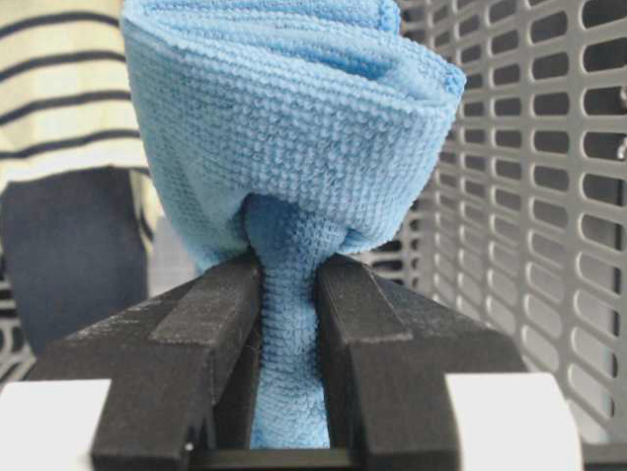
Checking: how far is the point at (459, 298) from my camera right now?
Estimated at 39.9 cm.

What's the depth of the point at (275, 241) in this frame?
The camera is 13.0 cm from the point at (275, 241).

What is the Euclidean distance between the point at (392, 256) and the point at (66, 159)?
I get 25.2 cm.

In this photo, does the point at (472, 252) lie less than 20 cm from the point the shot was taken from? (Y/N)
N.

What's the camera's distance to the point at (22, 129)?
28.1 cm from the camera.

What's the length of the vector from the point at (22, 129) to the point at (459, 298)?
About 26.8 cm.

